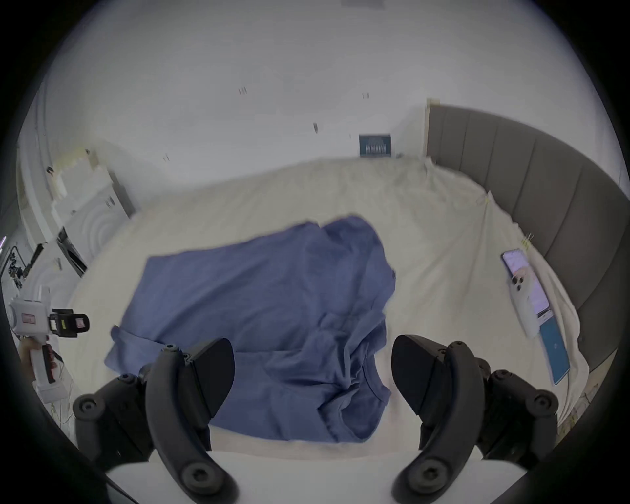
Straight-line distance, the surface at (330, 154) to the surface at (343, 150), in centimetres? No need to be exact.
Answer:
around 7 centimetres
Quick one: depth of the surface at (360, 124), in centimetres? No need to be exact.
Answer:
around 81 centimetres
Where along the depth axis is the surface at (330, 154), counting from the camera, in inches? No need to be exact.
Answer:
around 36 inches
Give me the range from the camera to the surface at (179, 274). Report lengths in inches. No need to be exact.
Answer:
around 15 inches
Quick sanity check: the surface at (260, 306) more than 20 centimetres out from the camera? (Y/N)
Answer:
Y
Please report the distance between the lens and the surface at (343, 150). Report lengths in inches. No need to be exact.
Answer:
around 36 inches
